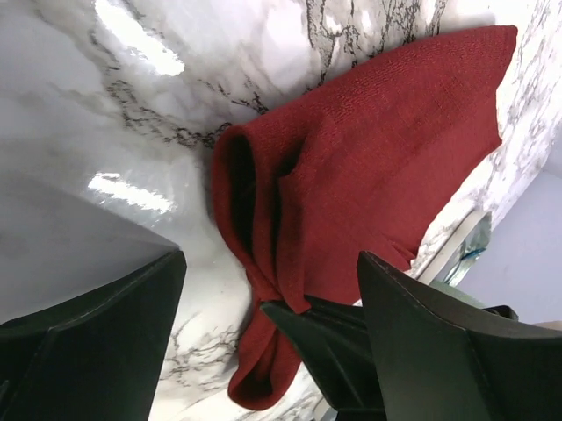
If the gripper were to line up with the dark red napkin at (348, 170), would it shift left or right? Tell me briefly. I'd say right.
How far back from the lens is the dark red napkin? Tell me briefly. The dark red napkin sits about 19.3cm away.
